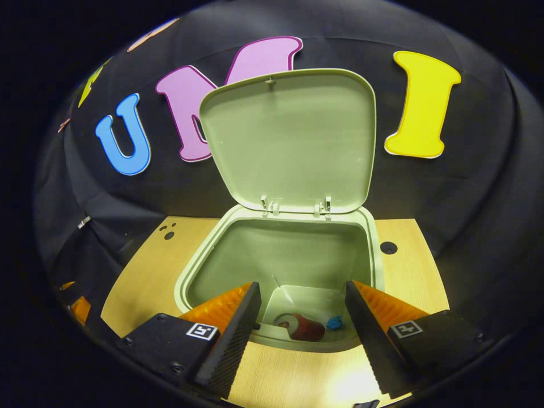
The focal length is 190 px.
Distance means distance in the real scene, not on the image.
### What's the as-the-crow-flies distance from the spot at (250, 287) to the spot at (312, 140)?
16.5 centimeters

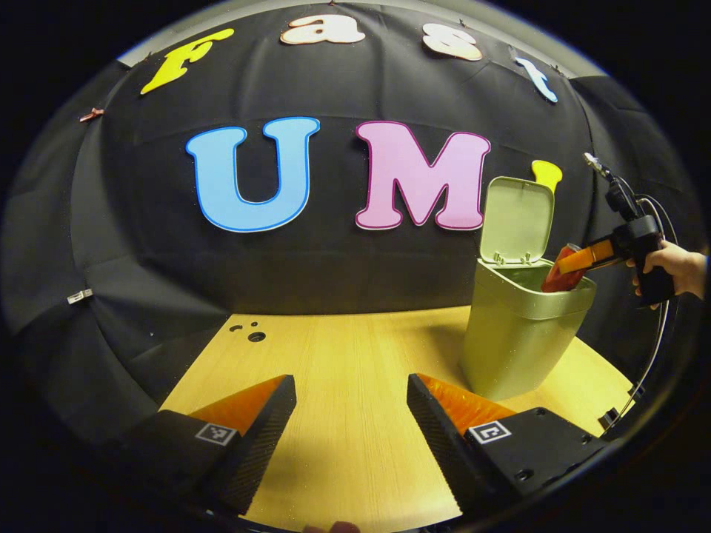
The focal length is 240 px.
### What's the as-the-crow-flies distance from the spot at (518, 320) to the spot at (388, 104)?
55.2 centimeters

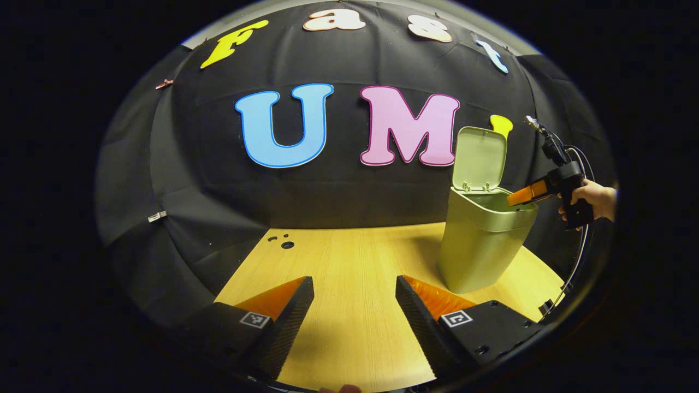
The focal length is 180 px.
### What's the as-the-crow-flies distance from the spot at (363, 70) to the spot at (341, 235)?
68.7 centimeters

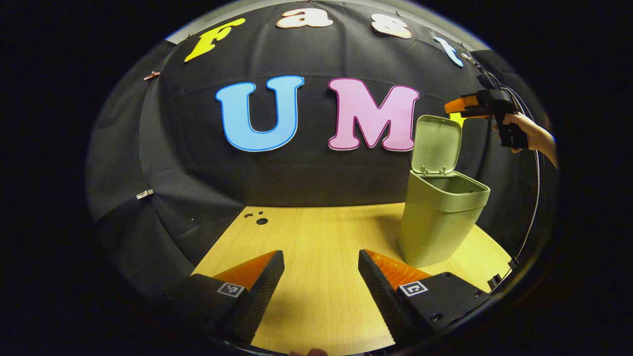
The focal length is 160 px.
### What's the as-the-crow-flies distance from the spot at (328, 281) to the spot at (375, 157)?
50.6 centimeters

